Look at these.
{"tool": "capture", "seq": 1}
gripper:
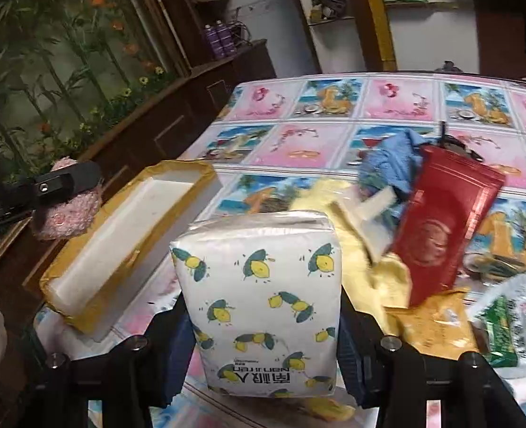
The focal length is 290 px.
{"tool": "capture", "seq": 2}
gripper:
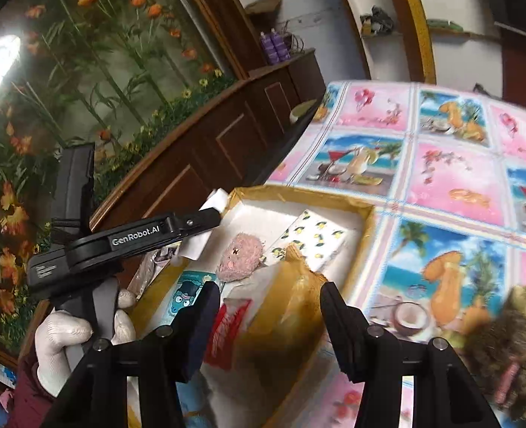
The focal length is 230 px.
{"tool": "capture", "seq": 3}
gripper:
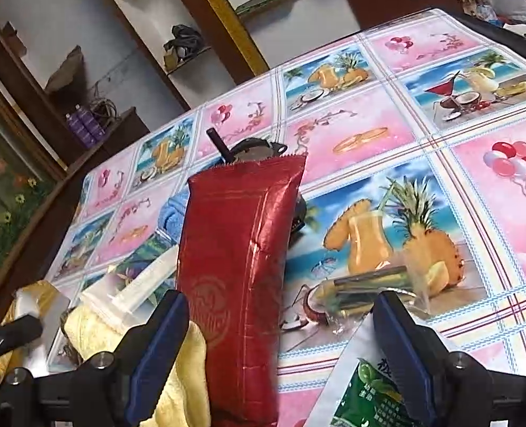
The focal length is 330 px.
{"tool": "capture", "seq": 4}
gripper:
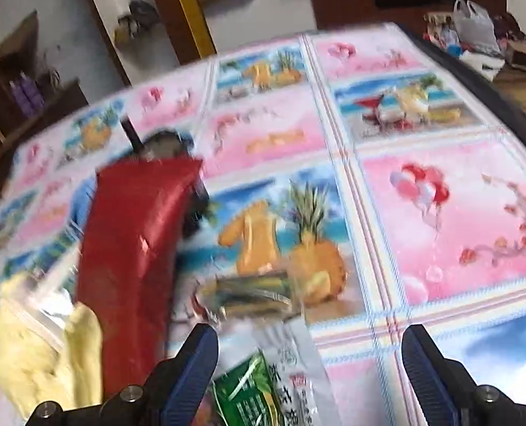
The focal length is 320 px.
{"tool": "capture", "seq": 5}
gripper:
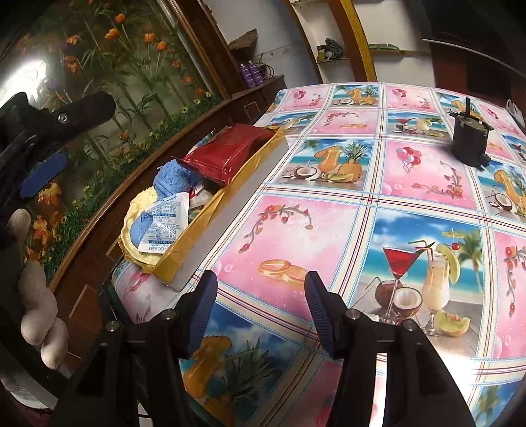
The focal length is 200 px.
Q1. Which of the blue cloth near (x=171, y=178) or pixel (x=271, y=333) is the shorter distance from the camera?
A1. pixel (x=271, y=333)

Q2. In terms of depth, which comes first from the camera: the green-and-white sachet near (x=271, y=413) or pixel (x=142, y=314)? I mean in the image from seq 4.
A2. the green-and-white sachet near (x=271, y=413)

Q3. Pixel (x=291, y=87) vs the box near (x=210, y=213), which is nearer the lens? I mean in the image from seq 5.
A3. the box near (x=210, y=213)

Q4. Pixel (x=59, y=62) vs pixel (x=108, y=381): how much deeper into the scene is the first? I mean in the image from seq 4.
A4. 1.235m

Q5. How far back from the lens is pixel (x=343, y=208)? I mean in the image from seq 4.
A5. 0.209m

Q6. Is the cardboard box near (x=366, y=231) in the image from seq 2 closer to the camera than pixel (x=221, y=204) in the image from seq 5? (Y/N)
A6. Y

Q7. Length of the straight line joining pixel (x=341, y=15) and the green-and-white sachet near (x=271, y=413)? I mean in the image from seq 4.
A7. 1.587m

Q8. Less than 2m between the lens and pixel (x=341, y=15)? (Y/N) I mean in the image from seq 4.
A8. Y

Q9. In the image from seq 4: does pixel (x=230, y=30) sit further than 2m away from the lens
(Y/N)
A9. N

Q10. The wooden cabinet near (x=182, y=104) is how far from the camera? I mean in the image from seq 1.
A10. 1.360m

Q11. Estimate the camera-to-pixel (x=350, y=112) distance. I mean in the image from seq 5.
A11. 0.357m

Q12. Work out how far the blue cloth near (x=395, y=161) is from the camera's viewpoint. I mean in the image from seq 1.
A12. 0.278m

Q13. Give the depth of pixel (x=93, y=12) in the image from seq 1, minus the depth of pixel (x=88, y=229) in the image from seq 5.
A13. 0.233m

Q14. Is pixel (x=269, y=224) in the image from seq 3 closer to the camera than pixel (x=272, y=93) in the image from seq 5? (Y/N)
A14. Y

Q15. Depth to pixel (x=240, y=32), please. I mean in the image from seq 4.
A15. 1.358m

